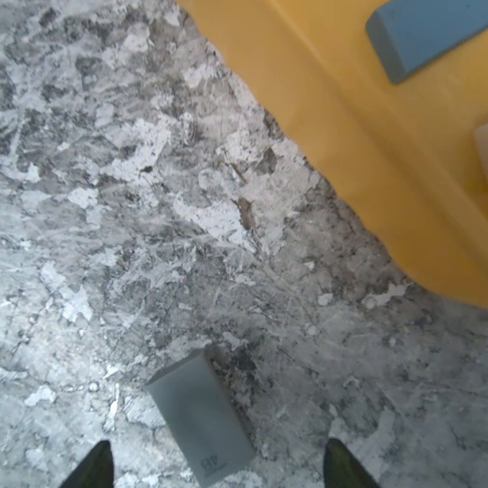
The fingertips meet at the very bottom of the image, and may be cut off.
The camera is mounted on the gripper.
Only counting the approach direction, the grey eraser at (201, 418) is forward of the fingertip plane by 0.027 meters.
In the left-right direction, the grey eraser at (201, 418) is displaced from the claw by 0.008 meters to the left.
